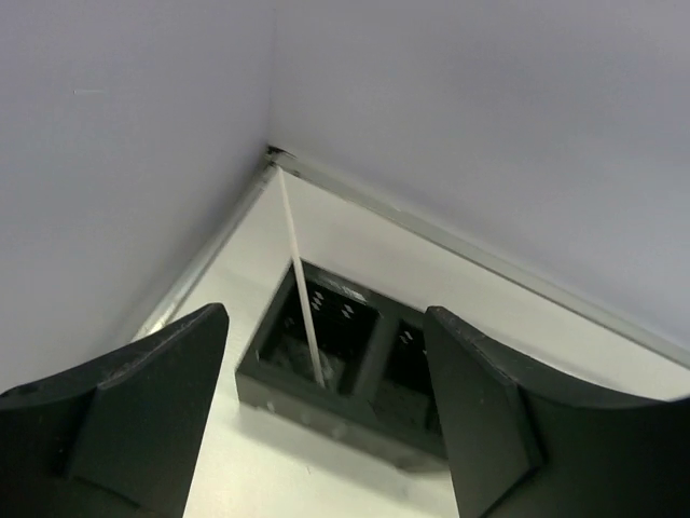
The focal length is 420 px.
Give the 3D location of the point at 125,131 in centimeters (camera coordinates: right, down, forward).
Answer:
(-15.7, -9.8, 30.5)

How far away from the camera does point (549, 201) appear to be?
0.463 meters

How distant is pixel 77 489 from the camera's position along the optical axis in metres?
0.069

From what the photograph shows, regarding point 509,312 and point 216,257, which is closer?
point 216,257

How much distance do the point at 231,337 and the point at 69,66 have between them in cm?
28.1

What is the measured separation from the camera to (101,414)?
0.075m

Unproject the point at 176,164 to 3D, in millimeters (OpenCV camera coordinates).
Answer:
(-154, -94, 391)

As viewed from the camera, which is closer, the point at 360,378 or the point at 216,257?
the point at 360,378

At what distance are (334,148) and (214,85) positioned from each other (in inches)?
7.47

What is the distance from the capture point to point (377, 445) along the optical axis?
0.331m

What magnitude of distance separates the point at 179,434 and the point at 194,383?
1.5 cm

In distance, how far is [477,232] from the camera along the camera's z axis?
1.807 feet

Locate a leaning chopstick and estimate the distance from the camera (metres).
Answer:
[300, 270], 0.340 metres

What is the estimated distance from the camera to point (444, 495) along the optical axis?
40.5cm

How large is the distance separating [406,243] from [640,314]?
319 mm

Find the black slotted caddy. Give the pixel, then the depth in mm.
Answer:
(323, 416), 311 mm

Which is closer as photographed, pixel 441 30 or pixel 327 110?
pixel 441 30

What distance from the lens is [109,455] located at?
0.253 ft

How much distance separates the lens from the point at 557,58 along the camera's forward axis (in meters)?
0.346
